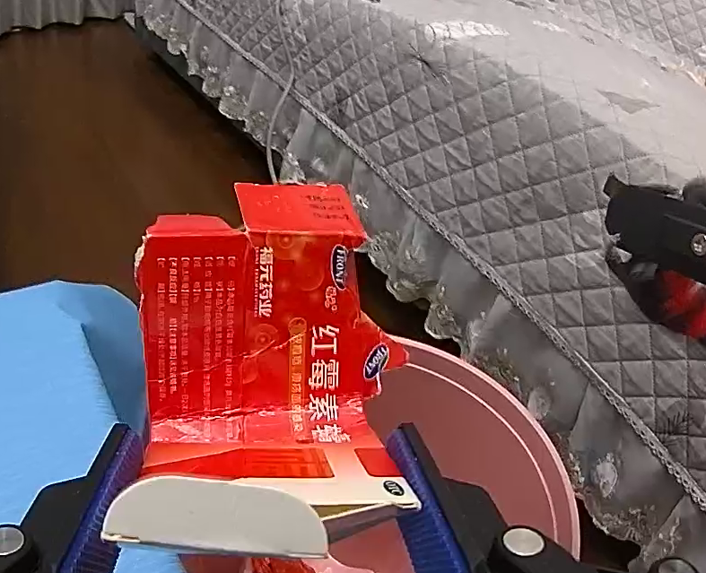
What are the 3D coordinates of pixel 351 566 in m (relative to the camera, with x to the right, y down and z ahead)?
(0.006, 0.285, 0.515)

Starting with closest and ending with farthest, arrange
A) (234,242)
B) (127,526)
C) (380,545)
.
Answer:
1. (127,526)
2. (234,242)
3. (380,545)

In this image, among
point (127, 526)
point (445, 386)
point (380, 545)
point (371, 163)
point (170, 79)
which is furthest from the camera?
point (170, 79)

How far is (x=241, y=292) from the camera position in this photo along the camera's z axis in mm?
133

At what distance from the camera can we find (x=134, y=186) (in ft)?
3.180

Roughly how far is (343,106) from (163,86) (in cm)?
83.5

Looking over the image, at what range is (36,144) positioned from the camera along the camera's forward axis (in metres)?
1.031

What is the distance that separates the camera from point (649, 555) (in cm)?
48.2

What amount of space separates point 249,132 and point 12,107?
71.6 centimetres

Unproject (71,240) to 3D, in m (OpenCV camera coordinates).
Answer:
(-0.456, -0.077, 0.815)

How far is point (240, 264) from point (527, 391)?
549mm

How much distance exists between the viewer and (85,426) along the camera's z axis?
240mm

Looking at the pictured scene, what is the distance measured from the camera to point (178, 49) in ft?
3.948

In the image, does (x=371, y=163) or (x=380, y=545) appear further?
(x=371, y=163)

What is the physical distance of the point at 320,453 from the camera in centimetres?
12.1

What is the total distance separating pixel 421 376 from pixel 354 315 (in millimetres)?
250

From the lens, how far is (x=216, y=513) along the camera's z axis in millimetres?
84

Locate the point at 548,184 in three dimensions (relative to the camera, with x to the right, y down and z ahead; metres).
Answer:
(0.196, -0.100, 0.519)

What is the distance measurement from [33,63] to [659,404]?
177.7 centimetres

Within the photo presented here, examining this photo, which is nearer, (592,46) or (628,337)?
(628,337)

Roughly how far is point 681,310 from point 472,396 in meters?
0.239

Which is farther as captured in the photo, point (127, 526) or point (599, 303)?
point (599, 303)

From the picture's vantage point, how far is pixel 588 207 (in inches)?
19.22
